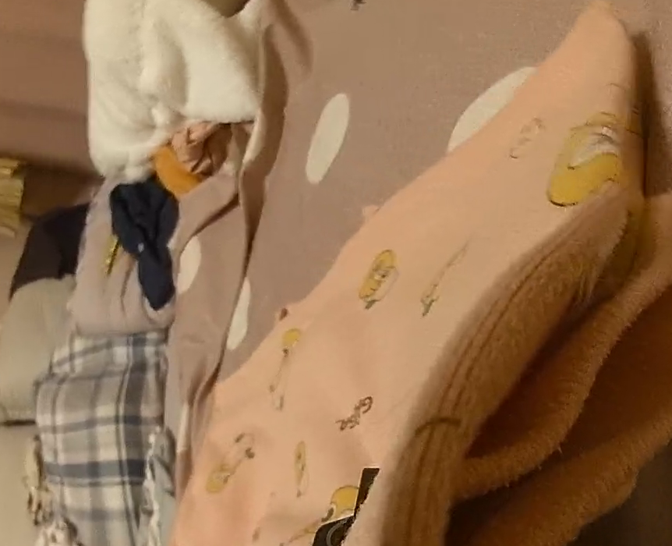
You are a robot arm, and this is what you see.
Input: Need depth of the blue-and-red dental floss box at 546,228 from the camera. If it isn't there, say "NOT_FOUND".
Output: NOT_FOUND
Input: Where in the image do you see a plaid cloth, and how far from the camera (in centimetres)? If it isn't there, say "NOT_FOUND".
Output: 101,420, 73.8 centimeters
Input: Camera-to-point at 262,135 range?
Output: roughly 41.6 centimeters
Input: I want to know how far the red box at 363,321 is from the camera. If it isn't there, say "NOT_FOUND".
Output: NOT_FOUND
